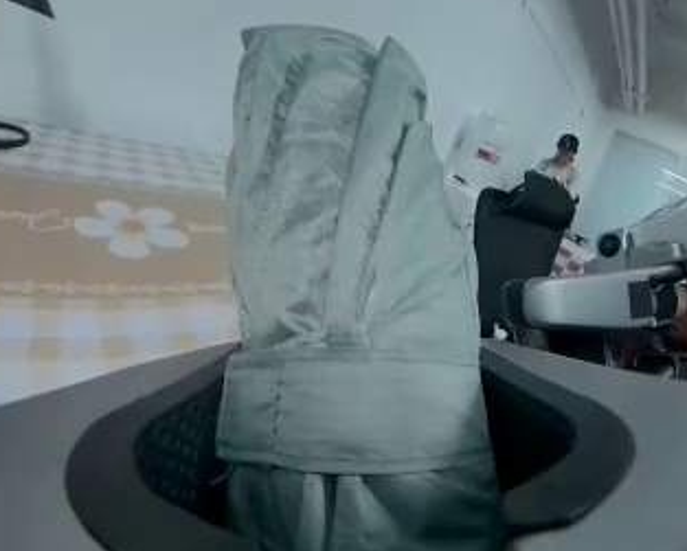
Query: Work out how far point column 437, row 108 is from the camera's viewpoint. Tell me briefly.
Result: 1505 millimeters, roughly.
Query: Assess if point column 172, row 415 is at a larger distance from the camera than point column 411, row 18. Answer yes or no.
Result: no
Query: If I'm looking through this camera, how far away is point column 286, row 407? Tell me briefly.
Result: That's 86 millimeters.
